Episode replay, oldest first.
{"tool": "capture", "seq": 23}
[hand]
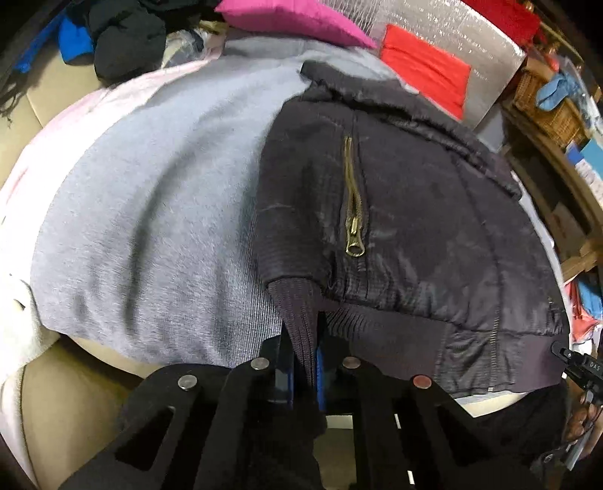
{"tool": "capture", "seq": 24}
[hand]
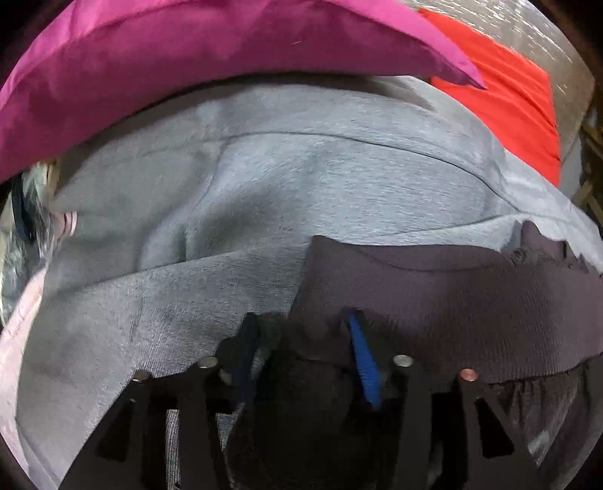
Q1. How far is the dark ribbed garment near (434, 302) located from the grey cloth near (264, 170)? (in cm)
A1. Around 10.9 centimeters, point to point.

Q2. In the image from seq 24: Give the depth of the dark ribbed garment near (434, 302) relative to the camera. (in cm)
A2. It's 9.5 centimeters away.

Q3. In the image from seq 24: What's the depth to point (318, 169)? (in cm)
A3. 11.7 centimeters.

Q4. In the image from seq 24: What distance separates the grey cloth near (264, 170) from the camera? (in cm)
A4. The camera is 11.7 centimeters from the grey cloth near (264, 170).

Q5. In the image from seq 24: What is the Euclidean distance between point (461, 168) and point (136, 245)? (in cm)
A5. About 22.2 centimeters, straight-line.

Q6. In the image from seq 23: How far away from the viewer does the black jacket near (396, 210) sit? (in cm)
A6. Roughly 17.5 centimeters from the viewpoint.

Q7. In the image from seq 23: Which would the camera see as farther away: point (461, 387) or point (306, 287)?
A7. I think point (461, 387).

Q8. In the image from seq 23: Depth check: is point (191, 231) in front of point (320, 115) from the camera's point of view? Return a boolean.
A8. true

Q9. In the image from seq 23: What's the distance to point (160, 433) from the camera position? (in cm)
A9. Estimated at 4.2 centimeters.

